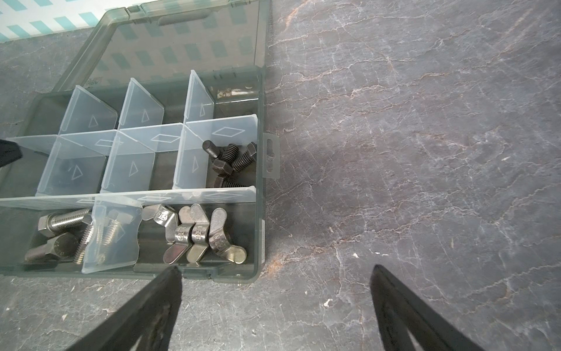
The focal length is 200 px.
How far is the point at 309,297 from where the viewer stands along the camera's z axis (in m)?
0.180

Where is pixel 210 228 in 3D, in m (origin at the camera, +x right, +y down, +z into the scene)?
(-0.064, 0.056, 0.195)

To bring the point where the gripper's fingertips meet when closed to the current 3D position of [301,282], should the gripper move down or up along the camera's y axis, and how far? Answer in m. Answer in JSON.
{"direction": "down", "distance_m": 0.051}

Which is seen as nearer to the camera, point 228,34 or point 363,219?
point 363,219

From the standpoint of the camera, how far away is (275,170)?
0.182 meters

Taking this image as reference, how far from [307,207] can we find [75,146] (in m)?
0.269

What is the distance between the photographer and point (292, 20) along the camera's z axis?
0.973ft

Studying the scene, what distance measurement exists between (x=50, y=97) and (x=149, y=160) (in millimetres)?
155

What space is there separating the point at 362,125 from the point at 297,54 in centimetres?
13.2

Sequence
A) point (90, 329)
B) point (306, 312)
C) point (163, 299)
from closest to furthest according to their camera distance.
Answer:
point (163, 299)
point (306, 312)
point (90, 329)

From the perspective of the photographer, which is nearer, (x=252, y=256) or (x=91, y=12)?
(x=252, y=256)

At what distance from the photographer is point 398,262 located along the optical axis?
0.588ft

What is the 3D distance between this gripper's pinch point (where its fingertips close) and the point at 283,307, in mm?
111

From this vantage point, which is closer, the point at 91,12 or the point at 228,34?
the point at 228,34

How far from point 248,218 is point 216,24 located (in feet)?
0.971

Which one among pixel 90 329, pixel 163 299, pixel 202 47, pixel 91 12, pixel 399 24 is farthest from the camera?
pixel 91 12

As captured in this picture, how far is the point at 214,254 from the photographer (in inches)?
7.83

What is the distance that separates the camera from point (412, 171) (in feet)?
0.666

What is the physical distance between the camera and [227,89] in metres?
0.238

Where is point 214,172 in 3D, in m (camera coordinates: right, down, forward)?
(-0.072, 0.004, 0.231)

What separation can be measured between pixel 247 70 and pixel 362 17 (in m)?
0.195

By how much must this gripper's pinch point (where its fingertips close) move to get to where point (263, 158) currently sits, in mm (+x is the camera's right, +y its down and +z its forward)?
(-10, -58, 84)

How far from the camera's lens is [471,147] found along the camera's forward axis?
0.663 feet

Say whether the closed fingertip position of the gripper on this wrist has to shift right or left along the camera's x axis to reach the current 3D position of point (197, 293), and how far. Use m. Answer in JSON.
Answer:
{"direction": "left", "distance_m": 0.076}

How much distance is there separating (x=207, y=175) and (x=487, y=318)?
28.1 centimetres

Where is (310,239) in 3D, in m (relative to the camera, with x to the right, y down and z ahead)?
(0.035, 0.066, 0.196)

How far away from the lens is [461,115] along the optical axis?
21.4cm
